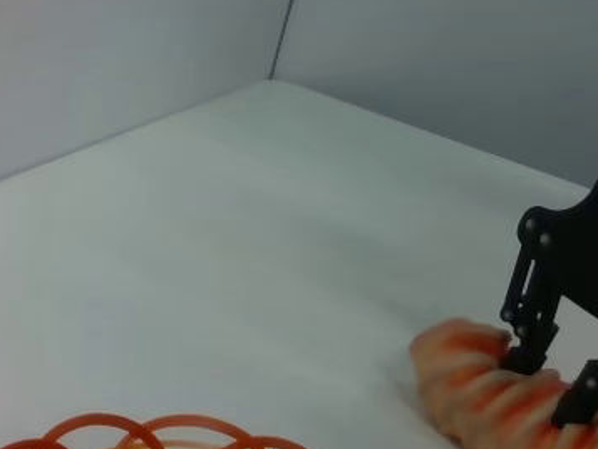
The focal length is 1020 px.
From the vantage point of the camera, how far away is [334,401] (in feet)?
1.46

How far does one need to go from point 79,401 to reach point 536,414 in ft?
0.59

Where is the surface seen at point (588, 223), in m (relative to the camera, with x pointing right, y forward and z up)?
(0.101, 0.372, 0.000)

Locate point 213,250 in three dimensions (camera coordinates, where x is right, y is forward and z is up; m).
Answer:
(-0.046, 0.547, -0.014)

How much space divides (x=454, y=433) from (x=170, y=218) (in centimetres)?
21.0

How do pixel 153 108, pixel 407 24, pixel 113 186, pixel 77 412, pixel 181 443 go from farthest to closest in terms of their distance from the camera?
pixel 407 24 > pixel 153 108 > pixel 113 186 > pixel 77 412 > pixel 181 443

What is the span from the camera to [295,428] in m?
0.42

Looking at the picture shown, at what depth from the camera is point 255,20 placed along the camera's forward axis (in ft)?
2.61

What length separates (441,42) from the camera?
83.1 cm

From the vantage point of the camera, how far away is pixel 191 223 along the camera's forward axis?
0.57 metres

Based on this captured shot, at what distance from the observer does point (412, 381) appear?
0.48 metres

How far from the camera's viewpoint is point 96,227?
53.5 cm

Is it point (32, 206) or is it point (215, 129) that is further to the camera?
point (215, 129)

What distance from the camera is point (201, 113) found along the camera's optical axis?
743mm

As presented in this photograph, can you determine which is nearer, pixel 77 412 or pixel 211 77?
pixel 77 412

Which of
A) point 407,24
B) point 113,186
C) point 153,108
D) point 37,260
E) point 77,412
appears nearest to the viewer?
point 77,412

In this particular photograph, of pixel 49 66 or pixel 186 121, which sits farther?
pixel 186 121

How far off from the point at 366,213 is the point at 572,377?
0.18 meters

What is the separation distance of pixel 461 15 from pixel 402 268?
30.4 cm

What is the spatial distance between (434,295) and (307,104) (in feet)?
0.98

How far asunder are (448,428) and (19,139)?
0.928ft

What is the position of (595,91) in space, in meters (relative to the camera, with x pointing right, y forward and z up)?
(0.220, 0.803, 0.099)

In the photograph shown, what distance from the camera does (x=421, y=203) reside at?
69.0cm
